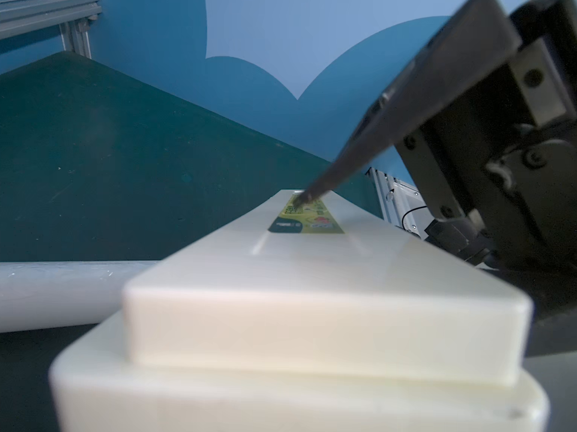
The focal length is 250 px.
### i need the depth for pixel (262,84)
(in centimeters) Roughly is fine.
I'd say 53 cm.

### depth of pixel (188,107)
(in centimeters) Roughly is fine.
Estimated at 52 cm.

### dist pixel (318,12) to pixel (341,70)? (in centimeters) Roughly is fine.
10 cm

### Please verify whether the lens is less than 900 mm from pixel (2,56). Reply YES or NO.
YES

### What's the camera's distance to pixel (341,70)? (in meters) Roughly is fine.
0.52 m from the camera.

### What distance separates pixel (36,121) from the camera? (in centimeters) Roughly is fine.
Roughly 35 cm.

